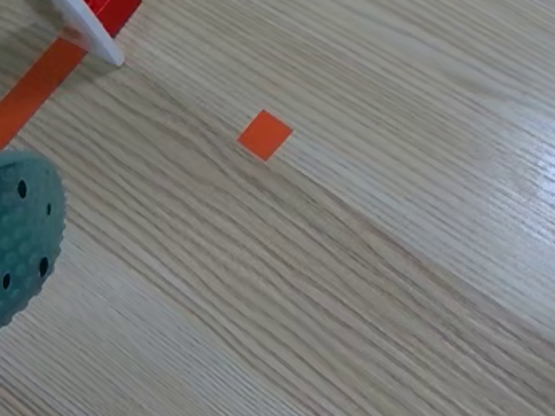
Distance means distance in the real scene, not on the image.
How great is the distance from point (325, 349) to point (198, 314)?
0.06 metres

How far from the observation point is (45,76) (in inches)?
13.24

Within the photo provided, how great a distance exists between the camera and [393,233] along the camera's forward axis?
281 mm

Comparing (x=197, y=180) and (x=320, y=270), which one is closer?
(x=320, y=270)

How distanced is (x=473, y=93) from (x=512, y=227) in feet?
0.22

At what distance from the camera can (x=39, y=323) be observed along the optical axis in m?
0.31

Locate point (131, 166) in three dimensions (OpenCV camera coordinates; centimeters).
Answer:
(-6.9, -2.1, 31.5)

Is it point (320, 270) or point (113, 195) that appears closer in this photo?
point (320, 270)

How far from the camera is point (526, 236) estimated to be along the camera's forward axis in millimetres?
267

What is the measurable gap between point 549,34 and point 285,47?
0.13 metres

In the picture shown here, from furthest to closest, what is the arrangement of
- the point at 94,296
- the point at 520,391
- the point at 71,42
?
the point at 71,42 → the point at 94,296 → the point at 520,391

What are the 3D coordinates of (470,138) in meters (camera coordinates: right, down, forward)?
(0.090, -0.032, 0.283)

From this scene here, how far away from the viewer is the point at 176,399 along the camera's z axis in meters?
0.28

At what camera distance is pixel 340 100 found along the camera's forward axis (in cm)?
30.1

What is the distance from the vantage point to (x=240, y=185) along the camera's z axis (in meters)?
0.30

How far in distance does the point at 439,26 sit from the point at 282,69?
0.08 metres

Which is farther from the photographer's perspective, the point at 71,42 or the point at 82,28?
the point at 71,42

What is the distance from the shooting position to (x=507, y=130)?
0.918 feet

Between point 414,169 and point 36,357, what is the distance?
18.9 centimetres

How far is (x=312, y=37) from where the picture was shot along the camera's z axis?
1.022ft

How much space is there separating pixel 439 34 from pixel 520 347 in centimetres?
15.2

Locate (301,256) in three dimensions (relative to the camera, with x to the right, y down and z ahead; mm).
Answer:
(12, 21, 287)

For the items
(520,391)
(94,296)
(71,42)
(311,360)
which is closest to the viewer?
(520,391)
